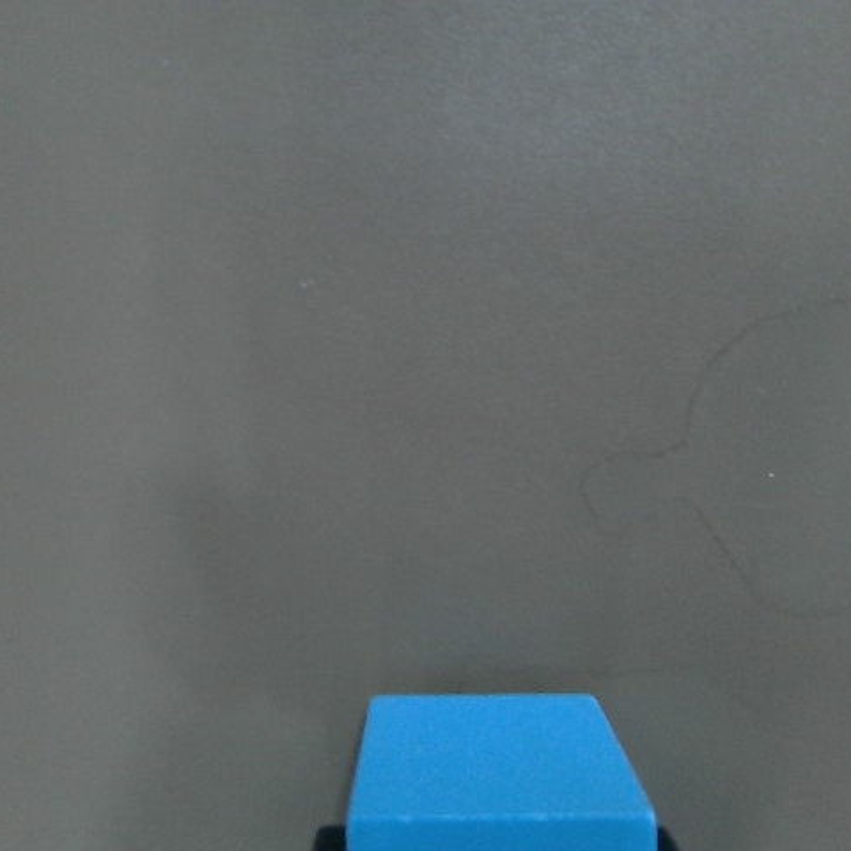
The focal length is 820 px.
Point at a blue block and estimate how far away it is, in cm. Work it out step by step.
Position in the image: (461, 772)
Opposite edges: (357, 772), (633, 772)
Size in the image = 633 - 357 = 276 px
Actual size ≈ 4.7 cm
Depth = focal length × actual size / size in the image = 820 × 4.7 / 276 = 14.0 cm
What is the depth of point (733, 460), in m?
0.20
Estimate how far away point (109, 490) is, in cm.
20.7
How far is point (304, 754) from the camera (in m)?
0.21
